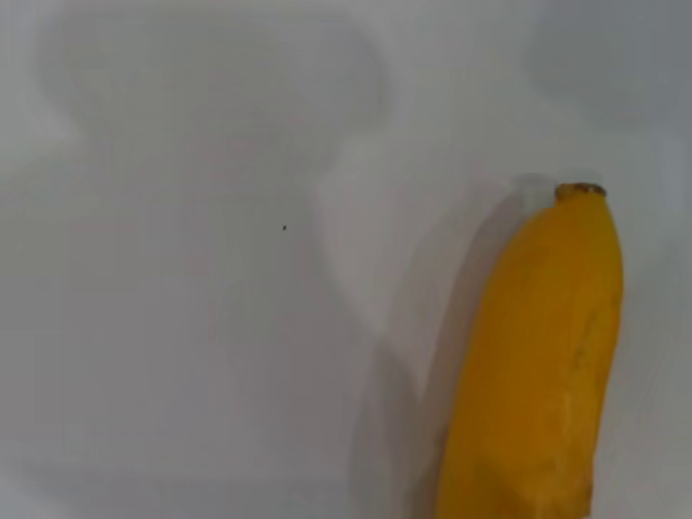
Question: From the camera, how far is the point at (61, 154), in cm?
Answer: 25.5

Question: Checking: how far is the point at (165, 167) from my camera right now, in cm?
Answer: 26.0

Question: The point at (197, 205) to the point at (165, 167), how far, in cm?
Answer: 1.9

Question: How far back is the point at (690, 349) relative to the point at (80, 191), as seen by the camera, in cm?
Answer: 4.2

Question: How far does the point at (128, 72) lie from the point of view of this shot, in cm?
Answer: 26.1

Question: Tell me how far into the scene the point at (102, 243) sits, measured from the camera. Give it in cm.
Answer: 25.4

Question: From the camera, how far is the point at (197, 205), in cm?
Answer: 26.1

